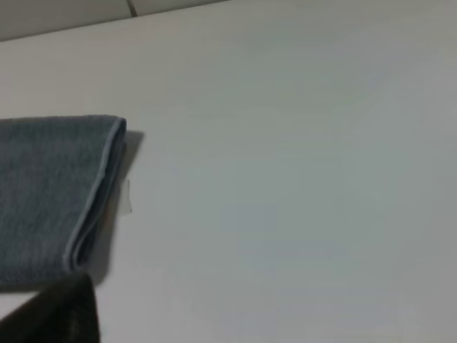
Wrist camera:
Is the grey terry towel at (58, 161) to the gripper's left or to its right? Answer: Left
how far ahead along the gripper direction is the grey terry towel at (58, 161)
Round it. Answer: ~36 centimeters
